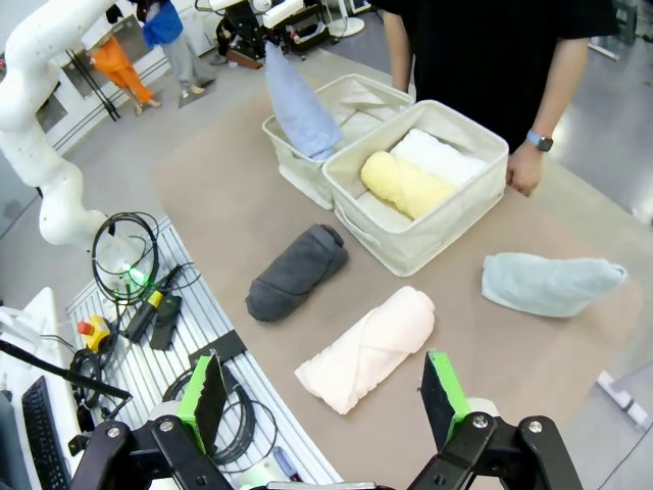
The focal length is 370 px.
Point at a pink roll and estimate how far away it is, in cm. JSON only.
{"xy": [348, 370], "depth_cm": 50.7}
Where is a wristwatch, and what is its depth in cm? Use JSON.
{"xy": [543, 143], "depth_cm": 65.7}
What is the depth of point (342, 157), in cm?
66.6
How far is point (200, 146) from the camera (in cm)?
103.5
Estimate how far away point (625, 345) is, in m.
1.193
